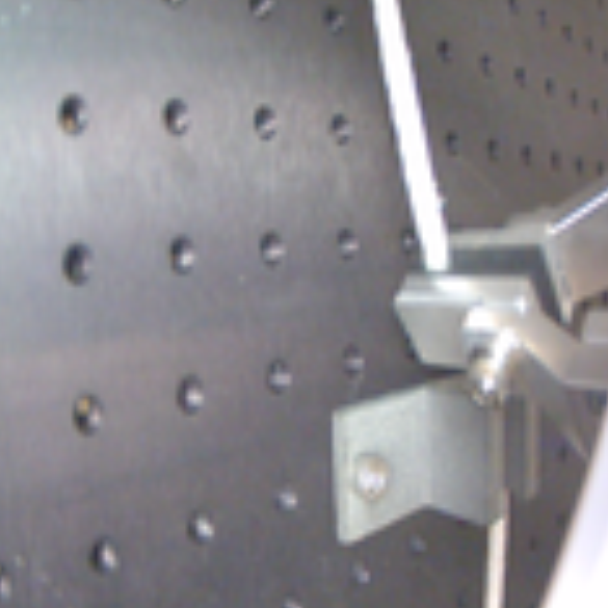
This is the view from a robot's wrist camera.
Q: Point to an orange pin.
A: orange pin not found
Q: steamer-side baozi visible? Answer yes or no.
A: no
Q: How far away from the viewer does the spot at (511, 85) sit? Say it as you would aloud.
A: twenty-one centimetres
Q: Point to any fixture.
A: (413, 470)
